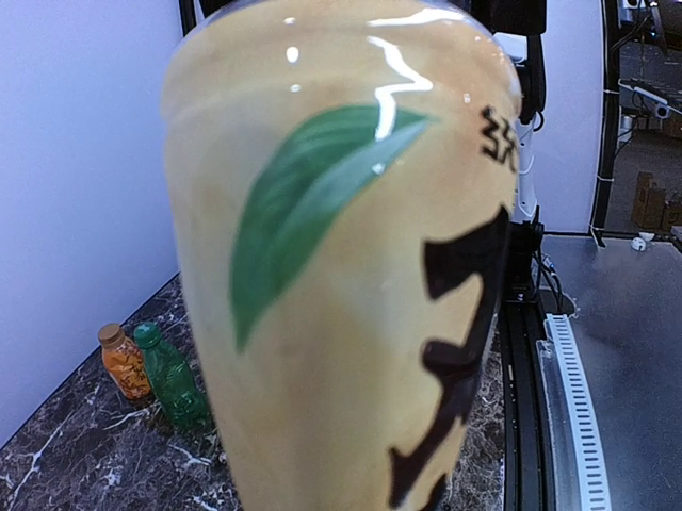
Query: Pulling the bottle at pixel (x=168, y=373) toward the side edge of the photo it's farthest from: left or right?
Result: right
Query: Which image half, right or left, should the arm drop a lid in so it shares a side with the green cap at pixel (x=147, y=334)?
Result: left
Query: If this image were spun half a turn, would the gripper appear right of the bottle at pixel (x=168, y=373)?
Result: no
